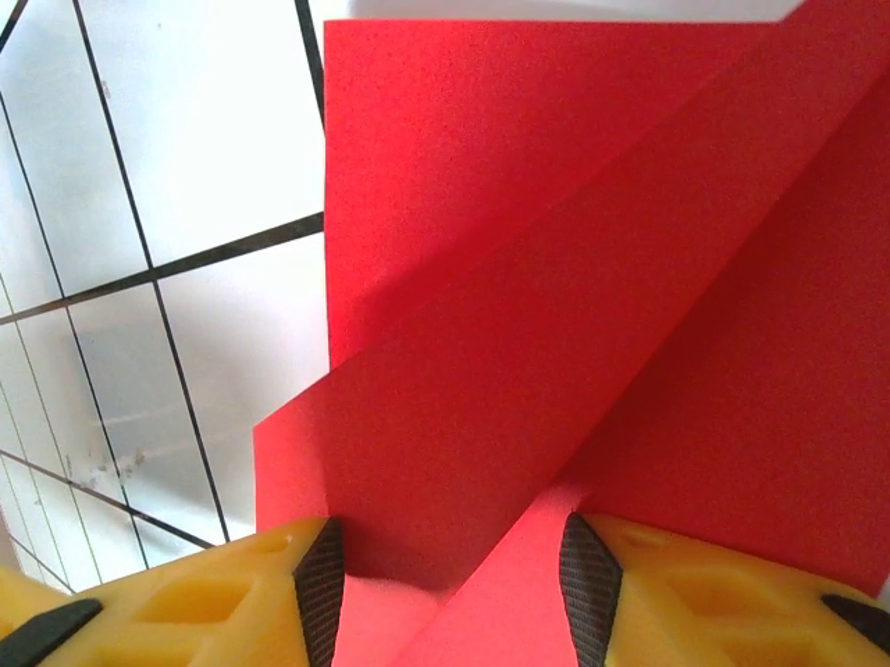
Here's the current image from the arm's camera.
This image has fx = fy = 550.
Current distance from fingertips to the layered red paper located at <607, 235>? (in cm) Tell me briefly.
Answer: I estimate 5.7 centimetres.
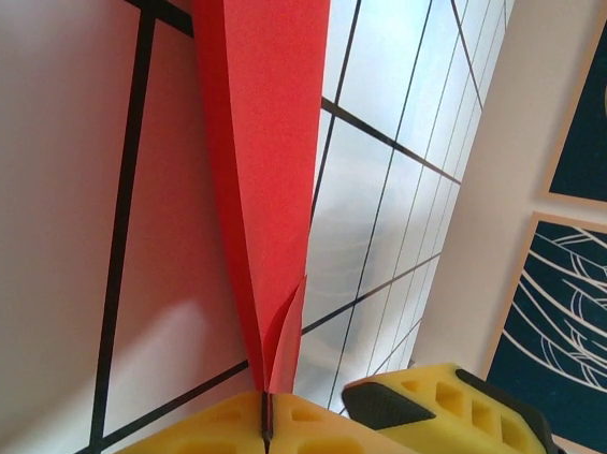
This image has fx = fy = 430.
Current distance from fingertips to the red paper located at <259, 47>? (in cm) Tell me briefly.
Answer: I estimate 8.5 centimetres.
